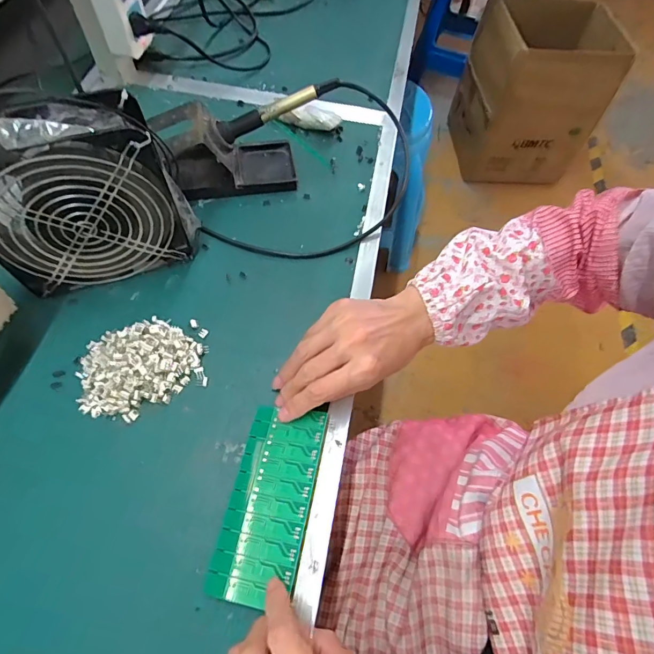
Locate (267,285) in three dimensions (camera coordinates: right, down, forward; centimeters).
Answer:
(-6.0, -4.2, 41.4)

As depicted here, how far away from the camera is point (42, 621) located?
0.272 m

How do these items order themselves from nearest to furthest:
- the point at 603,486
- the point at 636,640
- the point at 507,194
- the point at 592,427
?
1. the point at 636,640
2. the point at 603,486
3. the point at 592,427
4. the point at 507,194

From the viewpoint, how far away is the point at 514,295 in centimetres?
36.0

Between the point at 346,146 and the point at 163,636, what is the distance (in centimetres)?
52.0

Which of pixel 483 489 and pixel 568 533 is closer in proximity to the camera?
pixel 568 533

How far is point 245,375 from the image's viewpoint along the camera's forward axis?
366 millimetres

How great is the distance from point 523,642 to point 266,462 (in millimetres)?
231

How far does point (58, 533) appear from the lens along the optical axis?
299 millimetres

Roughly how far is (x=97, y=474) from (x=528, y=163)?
5.698 ft

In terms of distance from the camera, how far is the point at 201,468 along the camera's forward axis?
328 millimetres

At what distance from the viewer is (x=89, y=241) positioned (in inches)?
13.94

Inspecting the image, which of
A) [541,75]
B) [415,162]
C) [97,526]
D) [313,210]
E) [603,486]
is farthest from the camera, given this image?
[541,75]

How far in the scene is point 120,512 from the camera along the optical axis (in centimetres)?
31.0

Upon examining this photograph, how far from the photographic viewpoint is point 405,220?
1.252 meters

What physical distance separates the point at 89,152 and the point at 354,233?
0.252 metres

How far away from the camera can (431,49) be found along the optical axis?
5.630 ft

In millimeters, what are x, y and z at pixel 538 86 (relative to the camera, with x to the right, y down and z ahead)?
(699, -794, 1346)

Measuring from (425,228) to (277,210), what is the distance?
102.5cm

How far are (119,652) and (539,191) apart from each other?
76.57 inches

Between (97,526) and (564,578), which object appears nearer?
(564,578)

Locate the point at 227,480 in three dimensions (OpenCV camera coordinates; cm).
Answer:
(-7.9, 12.2, 32.2)

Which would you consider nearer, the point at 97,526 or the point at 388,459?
the point at 97,526
